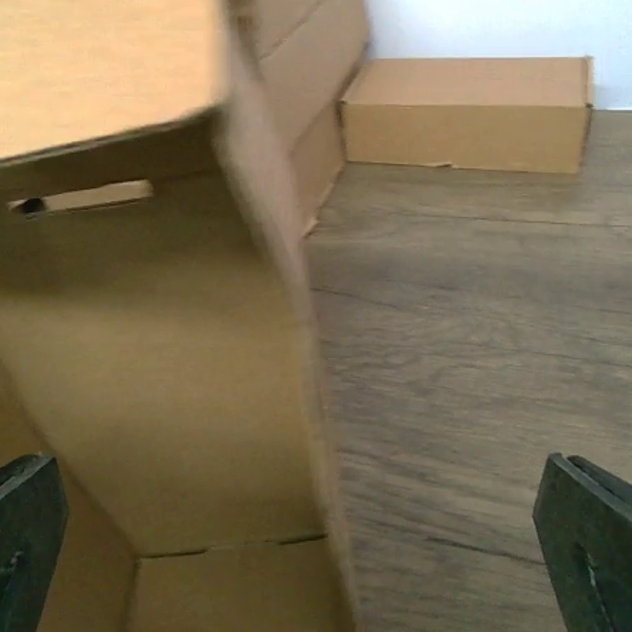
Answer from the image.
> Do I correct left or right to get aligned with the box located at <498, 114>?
right
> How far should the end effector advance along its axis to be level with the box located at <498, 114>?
Close to 0.352 m.
